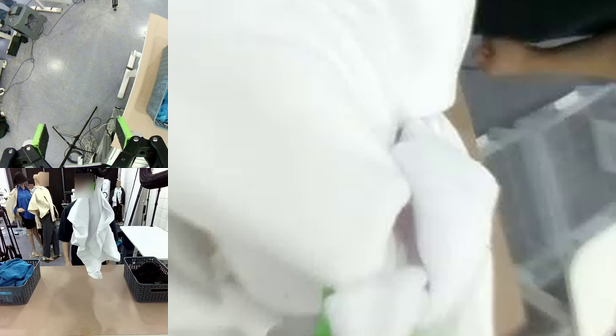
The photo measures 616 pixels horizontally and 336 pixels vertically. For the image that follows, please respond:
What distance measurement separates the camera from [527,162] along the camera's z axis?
1928mm

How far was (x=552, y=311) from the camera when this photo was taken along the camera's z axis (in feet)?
4.289

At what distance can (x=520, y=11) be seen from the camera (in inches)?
32.39

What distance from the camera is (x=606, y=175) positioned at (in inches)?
83.24

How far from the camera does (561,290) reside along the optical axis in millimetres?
2206

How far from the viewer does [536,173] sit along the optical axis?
1.926m

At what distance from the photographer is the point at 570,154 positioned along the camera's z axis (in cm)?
201.7

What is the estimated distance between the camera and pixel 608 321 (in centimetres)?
105.4
